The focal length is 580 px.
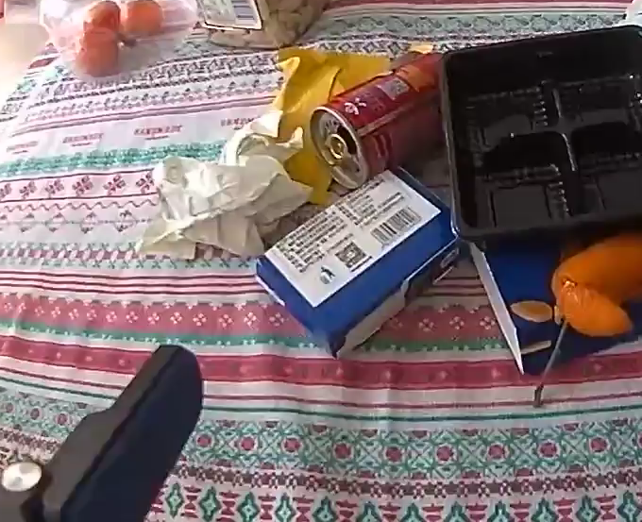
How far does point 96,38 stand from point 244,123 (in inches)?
7.28

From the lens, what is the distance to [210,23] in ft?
1.401

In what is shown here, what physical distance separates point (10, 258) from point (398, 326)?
0.267 meters

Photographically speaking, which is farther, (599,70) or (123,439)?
(599,70)

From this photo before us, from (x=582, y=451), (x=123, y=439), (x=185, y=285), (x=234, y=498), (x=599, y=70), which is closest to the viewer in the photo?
(x=123, y=439)

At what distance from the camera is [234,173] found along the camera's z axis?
11.16 inches

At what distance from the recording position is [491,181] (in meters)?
0.273

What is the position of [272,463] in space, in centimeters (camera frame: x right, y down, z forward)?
(-2.4, 8.8, 24.3)

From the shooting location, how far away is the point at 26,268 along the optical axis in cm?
34.9

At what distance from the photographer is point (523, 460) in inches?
8.75

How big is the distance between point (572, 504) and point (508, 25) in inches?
13.01

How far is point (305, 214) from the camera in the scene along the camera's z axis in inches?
12.41

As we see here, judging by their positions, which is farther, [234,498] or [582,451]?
[234,498]

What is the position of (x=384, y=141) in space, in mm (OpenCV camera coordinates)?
(31, -60, 285)

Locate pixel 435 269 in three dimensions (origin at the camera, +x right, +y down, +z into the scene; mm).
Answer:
(54, 4, 271)

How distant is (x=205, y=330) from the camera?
0.957 ft

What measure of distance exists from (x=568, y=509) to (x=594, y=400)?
5.1cm

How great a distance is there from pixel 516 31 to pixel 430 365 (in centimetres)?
26.1

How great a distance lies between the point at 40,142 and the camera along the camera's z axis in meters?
0.428

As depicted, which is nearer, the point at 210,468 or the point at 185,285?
the point at 210,468

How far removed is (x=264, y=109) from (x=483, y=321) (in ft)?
0.684

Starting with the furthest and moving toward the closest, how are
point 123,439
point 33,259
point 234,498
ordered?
1. point 33,259
2. point 234,498
3. point 123,439

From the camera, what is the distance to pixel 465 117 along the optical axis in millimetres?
287
